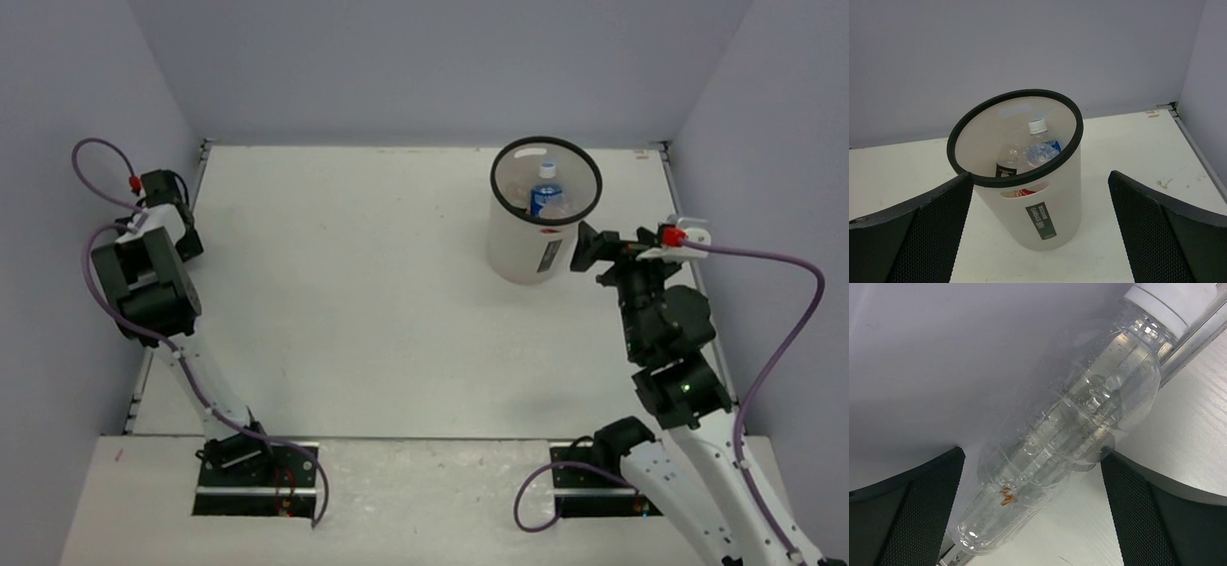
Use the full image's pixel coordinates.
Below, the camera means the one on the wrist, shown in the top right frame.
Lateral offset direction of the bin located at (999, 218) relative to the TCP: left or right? left
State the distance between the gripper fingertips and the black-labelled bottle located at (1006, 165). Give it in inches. approx. 10.8 inches
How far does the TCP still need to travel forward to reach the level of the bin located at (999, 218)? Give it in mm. approx. 65 millimeters
